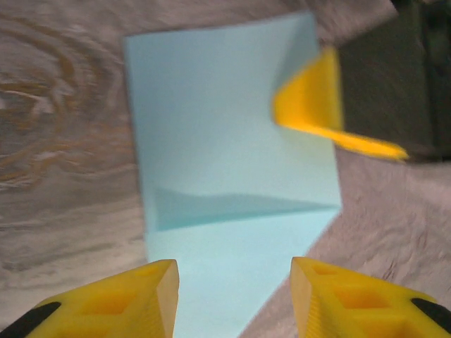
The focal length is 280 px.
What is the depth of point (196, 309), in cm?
14.8
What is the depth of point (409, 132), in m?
0.102
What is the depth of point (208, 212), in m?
0.149
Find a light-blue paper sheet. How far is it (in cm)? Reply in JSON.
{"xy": [240, 190], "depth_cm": 15.0}
